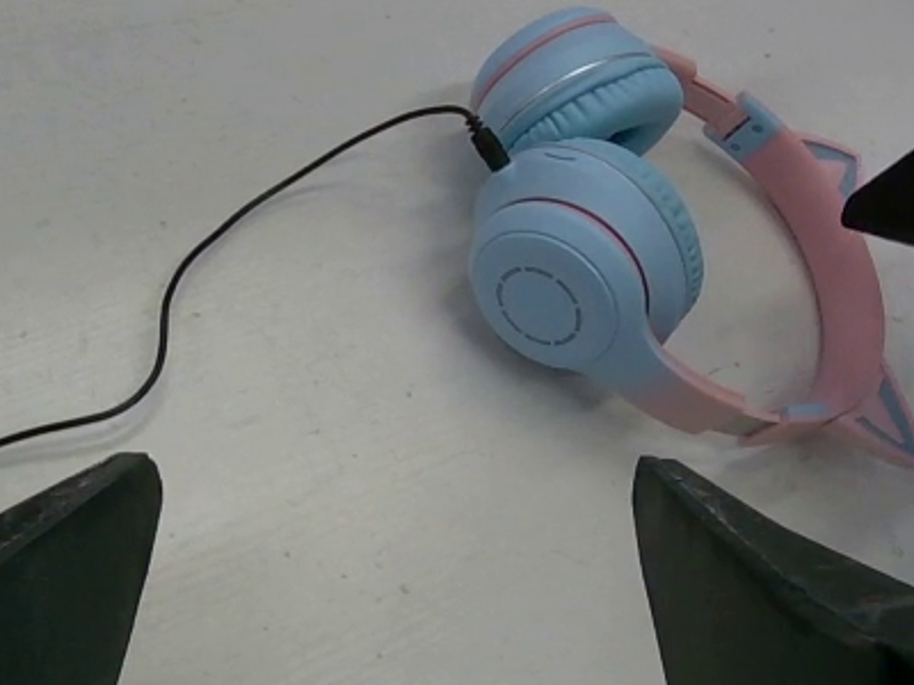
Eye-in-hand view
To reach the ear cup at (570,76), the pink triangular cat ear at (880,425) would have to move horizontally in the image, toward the left.
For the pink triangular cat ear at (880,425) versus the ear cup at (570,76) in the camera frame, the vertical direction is down.
